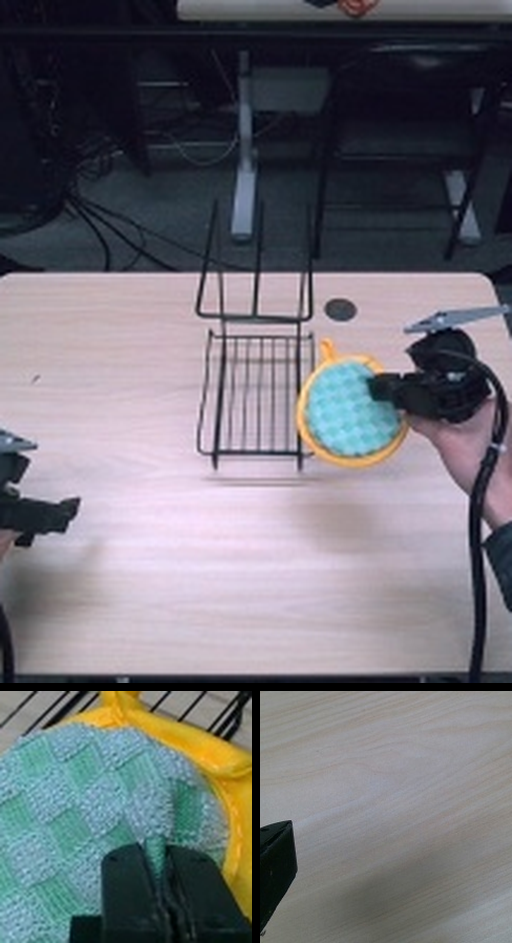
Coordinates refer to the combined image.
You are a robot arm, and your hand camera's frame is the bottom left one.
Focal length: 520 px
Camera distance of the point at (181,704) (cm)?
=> 34.8 cm.
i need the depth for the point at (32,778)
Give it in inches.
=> 5.7 in.
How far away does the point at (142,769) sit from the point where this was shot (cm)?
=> 12.7 cm.
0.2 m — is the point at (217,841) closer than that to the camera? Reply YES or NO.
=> YES.
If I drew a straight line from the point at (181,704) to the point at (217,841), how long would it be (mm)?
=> 232 mm.
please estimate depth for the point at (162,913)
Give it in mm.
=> 86 mm.
